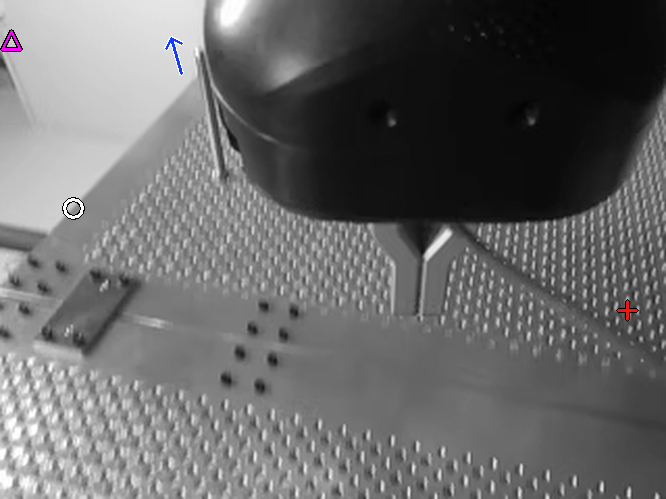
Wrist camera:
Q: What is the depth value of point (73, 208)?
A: 72.3 cm.
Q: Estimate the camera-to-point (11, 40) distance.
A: 189.6 cm.
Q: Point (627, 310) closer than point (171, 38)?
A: Yes.
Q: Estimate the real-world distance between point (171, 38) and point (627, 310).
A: 149.7 cm.
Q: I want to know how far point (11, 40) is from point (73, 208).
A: 144.3 cm.
